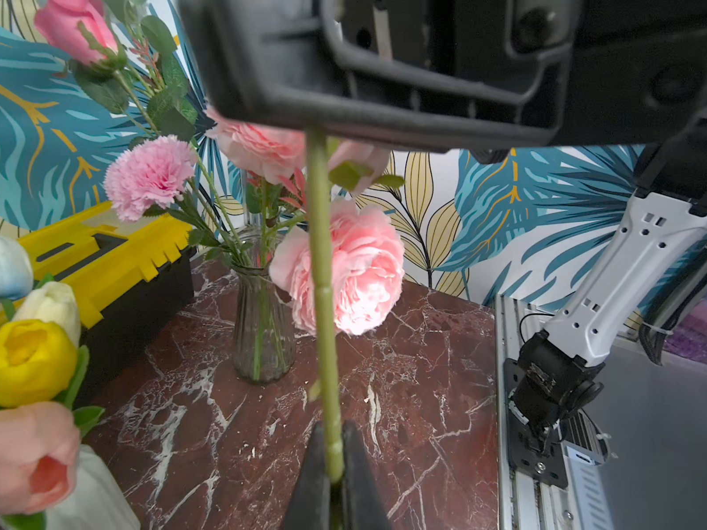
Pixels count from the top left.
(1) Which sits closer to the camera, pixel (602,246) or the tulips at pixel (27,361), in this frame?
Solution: Comparing pixel (602,246) with the tulips at pixel (27,361), the nearer to the camera is the tulips at pixel (27,361).
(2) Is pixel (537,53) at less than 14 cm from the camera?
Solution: yes
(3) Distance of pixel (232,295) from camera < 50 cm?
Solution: no
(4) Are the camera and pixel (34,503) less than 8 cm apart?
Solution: no
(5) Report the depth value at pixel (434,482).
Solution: The picture puts pixel (434,482) at a depth of 40.3 cm.
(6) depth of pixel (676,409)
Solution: Pixel (676,409) sits 55.9 cm from the camera.
